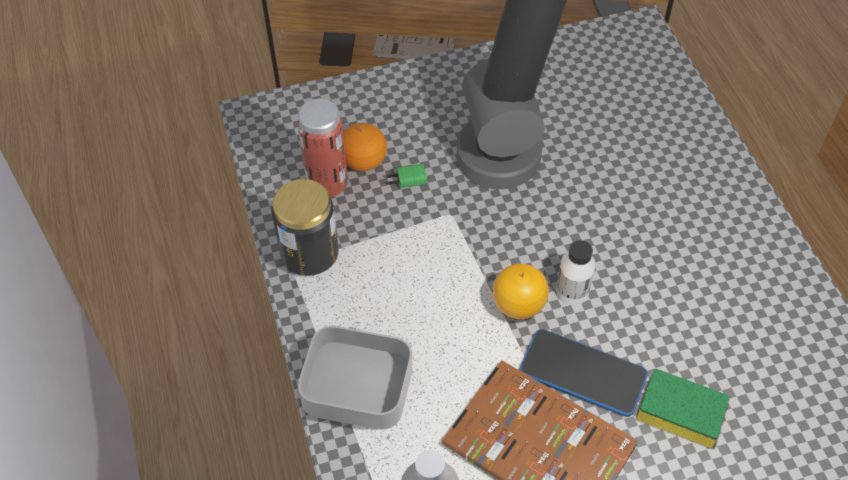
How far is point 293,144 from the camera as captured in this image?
156.1 centimetres

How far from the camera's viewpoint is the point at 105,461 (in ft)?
5.876

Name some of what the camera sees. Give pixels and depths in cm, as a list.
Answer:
- phone (584, 372): 132.6 cm

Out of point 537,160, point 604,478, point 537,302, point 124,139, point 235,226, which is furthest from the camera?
point 124,139

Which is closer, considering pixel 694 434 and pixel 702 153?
pixel 694 434

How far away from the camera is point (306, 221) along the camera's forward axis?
1.326m

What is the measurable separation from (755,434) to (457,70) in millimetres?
720

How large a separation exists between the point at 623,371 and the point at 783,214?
0.363 metres

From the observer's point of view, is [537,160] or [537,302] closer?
[537,302]

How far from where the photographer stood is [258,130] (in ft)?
5.176

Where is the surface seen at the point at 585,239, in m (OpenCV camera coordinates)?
(0.226, -0.001, 1.458)

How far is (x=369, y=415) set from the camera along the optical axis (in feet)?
4.141

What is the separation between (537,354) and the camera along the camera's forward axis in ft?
4.400

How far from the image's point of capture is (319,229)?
1.343 meters

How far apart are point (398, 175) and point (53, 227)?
131.0 centimetres

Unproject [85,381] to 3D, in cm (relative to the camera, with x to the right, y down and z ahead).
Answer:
(-58.3, 24.4, 179.3)

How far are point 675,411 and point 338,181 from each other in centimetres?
55.8

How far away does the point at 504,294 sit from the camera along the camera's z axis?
133.9 centimetres
